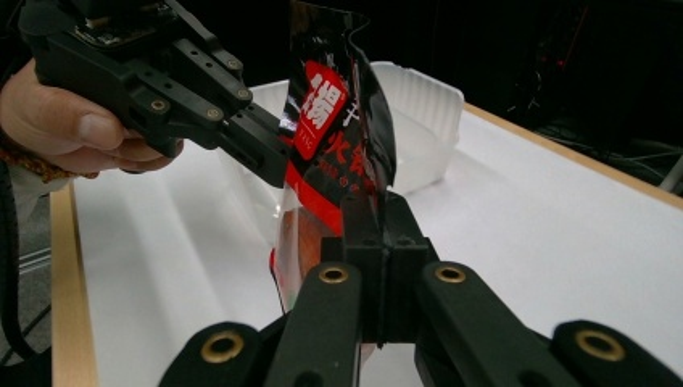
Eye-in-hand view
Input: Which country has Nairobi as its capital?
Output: Kenya
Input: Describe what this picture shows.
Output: Two black grippers, one of them held by a person's hand, are at a black and red food-style package over a white table with a translucent plastic container behind it.
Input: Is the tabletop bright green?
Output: No, the tabletop is white.
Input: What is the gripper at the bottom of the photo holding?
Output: A black and red plastic package
Input: Looking at this photo, what's the depth of the bag near (339, 128)? Report lengths in inches. No need to be exact.
Output: 4 in.
